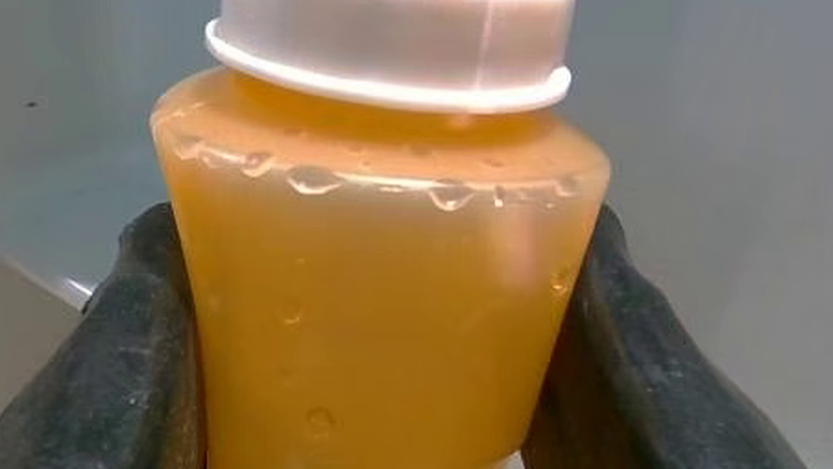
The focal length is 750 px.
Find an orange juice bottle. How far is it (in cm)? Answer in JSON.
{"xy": [385, 196], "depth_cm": 5.9}
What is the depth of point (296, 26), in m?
0.063
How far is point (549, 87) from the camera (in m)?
0.066
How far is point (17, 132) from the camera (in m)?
0.243
